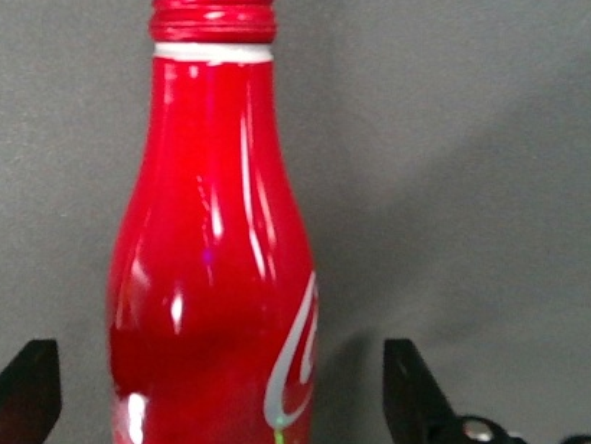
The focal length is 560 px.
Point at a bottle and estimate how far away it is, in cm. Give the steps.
Pixel: (212, 289)
Endpoints: (121, 229), (303, 229)
Size in the image = 303 - 121 = 182 px
True size ≈ 4.2 cm
Distance from the camera = focal length * true size / size in the image = 560 * 4.2 / 182 = 12.9 cm
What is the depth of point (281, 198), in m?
0.13
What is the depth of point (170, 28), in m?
0.12
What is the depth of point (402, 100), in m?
0.15
